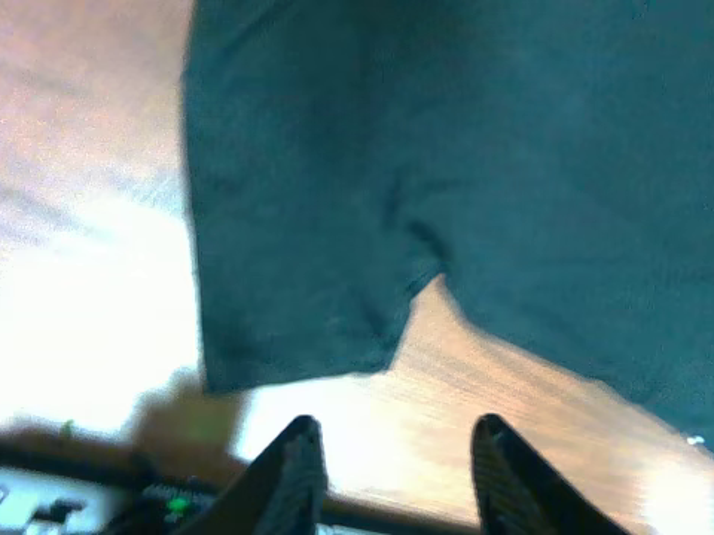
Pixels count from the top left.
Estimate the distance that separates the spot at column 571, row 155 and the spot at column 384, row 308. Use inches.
Roughly 6.9 inches.
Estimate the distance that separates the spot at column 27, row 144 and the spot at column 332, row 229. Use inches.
Roughly 6.7 inches.
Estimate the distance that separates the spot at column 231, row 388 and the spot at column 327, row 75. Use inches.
Roughly 8.1 inches.
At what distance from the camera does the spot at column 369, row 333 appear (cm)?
Roughly 32.9 centimeters.
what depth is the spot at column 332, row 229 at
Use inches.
Roughly 12.3 inches.
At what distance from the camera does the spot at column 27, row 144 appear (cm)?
Roughly 27.2 centimeters.
